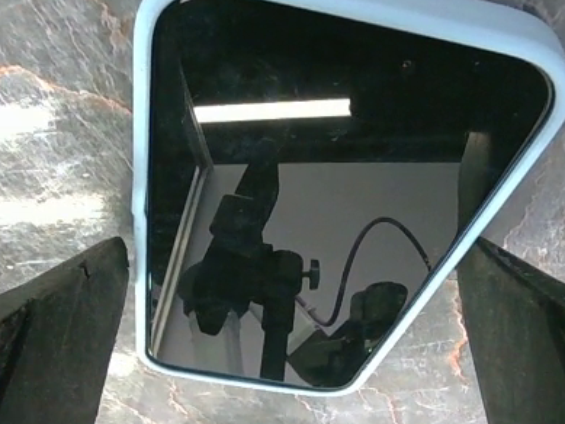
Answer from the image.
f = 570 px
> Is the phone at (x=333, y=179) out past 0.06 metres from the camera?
Yes
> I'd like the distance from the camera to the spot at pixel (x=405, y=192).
0.118 metres.
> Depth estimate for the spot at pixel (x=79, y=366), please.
About 0.120 metres.
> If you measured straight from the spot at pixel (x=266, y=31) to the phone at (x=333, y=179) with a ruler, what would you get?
They're about 0.037 metres apart.
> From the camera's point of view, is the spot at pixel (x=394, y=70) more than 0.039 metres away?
Yes
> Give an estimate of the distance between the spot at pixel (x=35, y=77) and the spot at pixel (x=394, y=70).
Around 0.072 metres, point to point.
